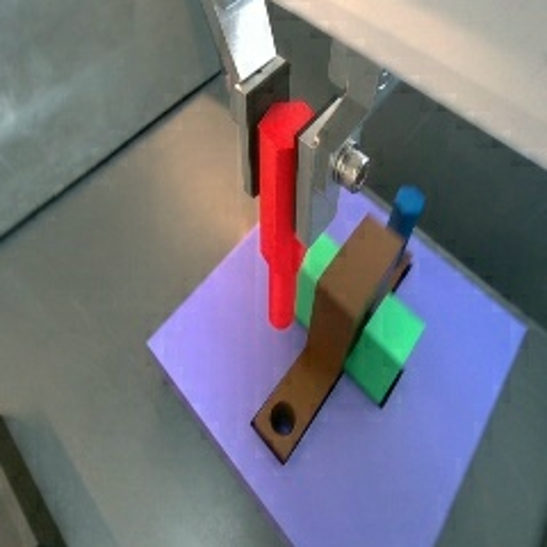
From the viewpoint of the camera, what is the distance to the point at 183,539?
278 mm

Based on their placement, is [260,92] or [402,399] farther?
[402,399]

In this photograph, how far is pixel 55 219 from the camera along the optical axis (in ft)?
1.352

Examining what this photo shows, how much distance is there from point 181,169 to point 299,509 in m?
0.334

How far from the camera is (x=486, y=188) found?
356 mm

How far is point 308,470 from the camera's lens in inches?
9.93

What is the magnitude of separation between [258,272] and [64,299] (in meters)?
0.211

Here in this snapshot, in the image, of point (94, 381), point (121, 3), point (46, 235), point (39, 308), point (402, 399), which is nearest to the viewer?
point (402, 399)

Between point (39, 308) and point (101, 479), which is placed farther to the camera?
point (39, 308)

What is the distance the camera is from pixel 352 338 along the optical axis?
9.40 inches

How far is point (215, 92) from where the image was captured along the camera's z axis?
52.0cm

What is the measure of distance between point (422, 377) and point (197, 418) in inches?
7.20

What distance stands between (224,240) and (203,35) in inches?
10.39

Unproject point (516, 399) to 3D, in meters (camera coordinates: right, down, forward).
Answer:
(0.229, 0.089, 0.336)

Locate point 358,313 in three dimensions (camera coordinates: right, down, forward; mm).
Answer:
(52, 18, 217)

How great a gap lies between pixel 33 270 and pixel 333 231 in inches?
12.78

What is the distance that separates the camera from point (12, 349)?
34.1cm

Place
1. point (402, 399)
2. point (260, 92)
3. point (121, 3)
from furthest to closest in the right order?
point (121, 3) > point (402, 399) > point (260, 92)

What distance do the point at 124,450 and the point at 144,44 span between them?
38.9 cm

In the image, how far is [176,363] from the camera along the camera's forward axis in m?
0.284

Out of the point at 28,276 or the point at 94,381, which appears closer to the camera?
the point at 94,381

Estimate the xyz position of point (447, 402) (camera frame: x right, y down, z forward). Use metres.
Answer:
(0.135, 0.075, 0.276)

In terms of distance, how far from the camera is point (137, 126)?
47.2cm
